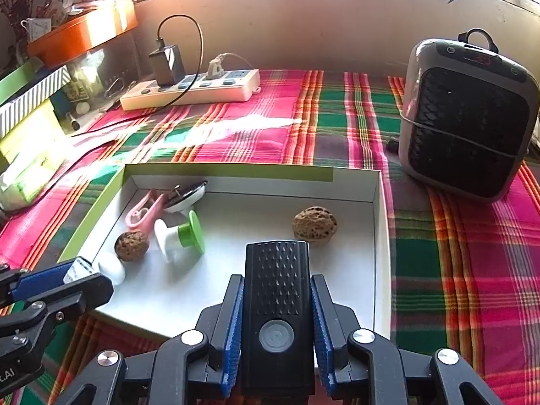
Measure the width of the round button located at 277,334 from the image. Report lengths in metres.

My estimate is 0.013 metres.

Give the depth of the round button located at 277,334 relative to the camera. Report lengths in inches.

I'd estimate 3.8 inches.

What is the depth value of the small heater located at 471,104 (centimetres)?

Looks like 16.1 centimetres.

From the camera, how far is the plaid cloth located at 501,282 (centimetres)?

That's 16.1 centimetres.

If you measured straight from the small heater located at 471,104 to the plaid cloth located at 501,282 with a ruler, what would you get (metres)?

Close to 0.138 metres.

